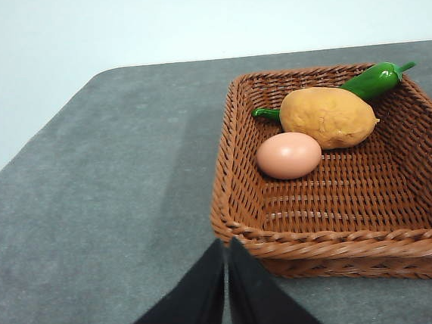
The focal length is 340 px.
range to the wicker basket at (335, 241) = 0.192 meters.
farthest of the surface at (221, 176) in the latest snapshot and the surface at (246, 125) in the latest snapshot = The surface at (246, 125) in the latest snapshot.
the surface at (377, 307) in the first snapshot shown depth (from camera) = 0.220 meters.
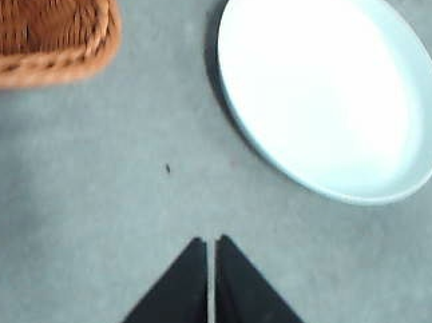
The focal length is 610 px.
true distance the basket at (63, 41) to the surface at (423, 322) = 0.281 meters.
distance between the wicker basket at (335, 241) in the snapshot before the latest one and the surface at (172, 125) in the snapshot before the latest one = 0.323 meters.
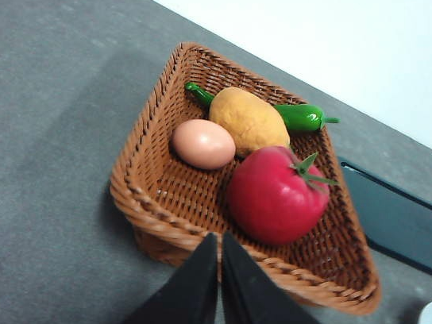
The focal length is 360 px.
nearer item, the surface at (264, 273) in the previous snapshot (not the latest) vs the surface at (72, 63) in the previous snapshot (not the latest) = The surface at (72, 63) in the previous snapshot (not the latest).
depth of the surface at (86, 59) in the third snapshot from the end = 0.722 meters.
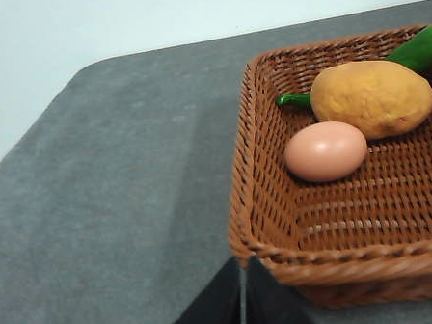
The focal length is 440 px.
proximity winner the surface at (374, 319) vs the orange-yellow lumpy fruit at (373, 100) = The surface at (374, 319).
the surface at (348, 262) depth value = 0.191 meters.
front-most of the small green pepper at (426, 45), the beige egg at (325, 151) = The beige egg.
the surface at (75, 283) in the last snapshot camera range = 0.306 meters.
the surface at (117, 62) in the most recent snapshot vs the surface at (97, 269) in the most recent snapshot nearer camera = The surface at (97, 269) in the most recent snapshot.
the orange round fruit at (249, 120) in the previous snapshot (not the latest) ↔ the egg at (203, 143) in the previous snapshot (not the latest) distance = 0.062 meters.
